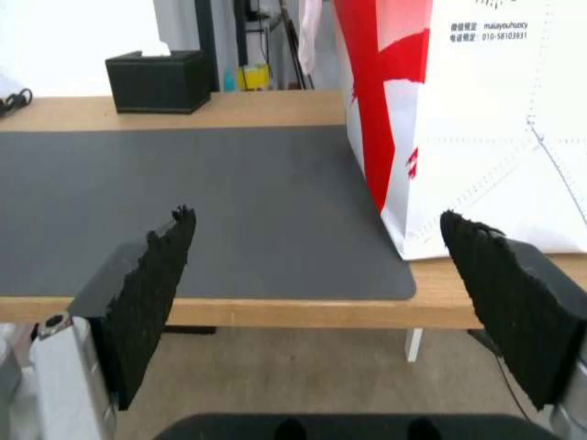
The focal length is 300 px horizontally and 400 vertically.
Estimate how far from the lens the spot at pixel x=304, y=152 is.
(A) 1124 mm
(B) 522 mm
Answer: (B)
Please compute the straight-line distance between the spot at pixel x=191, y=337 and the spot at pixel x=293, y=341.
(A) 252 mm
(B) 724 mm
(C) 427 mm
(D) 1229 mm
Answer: (C)
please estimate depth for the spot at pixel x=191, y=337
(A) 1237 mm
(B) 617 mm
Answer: (A)
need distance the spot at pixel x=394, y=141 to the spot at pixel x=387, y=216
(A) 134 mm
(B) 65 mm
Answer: (B)
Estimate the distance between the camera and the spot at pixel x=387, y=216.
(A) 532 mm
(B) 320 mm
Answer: (B)
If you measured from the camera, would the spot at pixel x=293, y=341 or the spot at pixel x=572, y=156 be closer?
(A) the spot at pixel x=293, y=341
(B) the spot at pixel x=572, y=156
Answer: (B)
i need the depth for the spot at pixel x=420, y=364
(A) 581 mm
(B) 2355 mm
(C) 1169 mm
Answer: (C)
